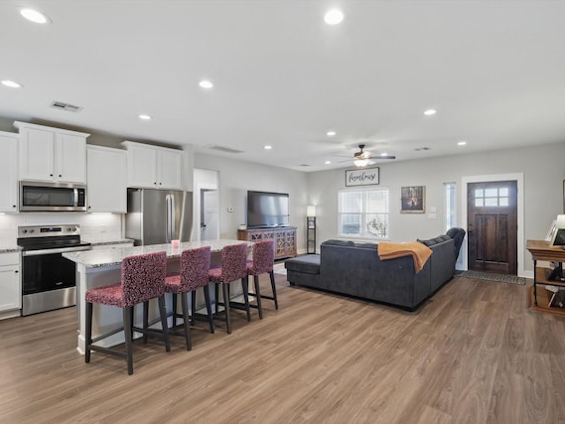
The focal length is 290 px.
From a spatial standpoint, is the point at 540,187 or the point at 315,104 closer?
the point at 315,104

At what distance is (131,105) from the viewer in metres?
3.69

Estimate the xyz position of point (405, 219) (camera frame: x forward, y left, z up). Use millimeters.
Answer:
(7415, -3179, -203)

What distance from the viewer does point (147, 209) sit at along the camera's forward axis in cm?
500

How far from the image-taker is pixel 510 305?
164 inches

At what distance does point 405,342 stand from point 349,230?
5752 mm

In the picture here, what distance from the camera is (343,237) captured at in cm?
876

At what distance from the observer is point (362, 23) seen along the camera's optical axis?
2038mm

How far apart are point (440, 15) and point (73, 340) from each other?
4487 mm

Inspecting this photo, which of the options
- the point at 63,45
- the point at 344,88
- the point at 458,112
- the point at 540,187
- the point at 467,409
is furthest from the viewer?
the point at 540,187

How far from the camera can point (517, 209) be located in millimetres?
5853

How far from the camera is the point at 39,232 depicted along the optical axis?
438cm

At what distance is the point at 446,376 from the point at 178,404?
215 cm

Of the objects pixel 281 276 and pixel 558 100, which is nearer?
pixel 558 100

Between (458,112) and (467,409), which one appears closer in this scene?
(467,409)

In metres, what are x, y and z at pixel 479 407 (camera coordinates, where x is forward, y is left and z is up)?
(2.02, -1.39, -1.38)

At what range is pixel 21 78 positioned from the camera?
2.97 meters

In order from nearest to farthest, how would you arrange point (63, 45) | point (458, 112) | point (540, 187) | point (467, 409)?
point (467, 409) < point (63, 45) < point (458, 112) < point (540, 187)

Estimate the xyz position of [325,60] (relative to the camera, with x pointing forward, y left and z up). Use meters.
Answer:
(2.55, -0.38, 1.34)

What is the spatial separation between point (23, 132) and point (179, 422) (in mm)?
4270

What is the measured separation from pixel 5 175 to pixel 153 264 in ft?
9.63

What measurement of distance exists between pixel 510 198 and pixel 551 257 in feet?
8.94

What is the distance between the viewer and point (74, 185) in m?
4.49
